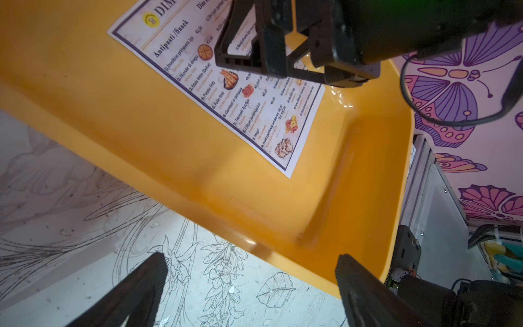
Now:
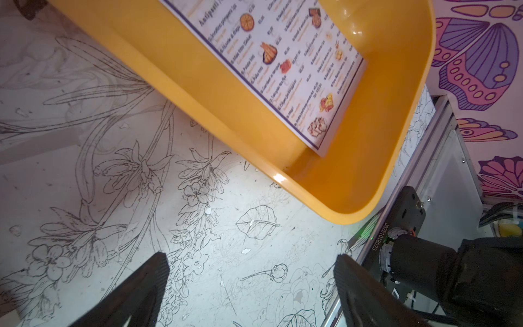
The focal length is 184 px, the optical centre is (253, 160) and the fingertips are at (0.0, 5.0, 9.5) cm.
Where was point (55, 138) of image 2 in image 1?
[94, 250]
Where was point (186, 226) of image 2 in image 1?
[212, 309]
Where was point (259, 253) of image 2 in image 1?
[279, 321]
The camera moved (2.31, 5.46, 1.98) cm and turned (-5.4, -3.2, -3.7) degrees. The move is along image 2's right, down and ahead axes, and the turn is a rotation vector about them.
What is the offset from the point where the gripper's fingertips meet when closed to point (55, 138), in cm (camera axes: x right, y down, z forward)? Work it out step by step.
Match in image 1: (94, 250)
Lens distortion: small, but non-square pixels can throw off triangulation
Depth ~ 12.3 cm
Right of the camera = (x - centre x) * depth / focal length = (55 - 253) * 12.3 / 184 = -13.2 cm
Down from the camera = (y - centre y) * depth / focal length = (138 - 160) * 12.3 / 184 = -1.5 cm
From the fingertips = (right, down, depth) - fingertips = (-13.2, -1.5, 12.3) - (0.0, 5.0, 9.5) = (-13.2, -6.5, 2.8) cm
Is that point where the fingertips would close? no
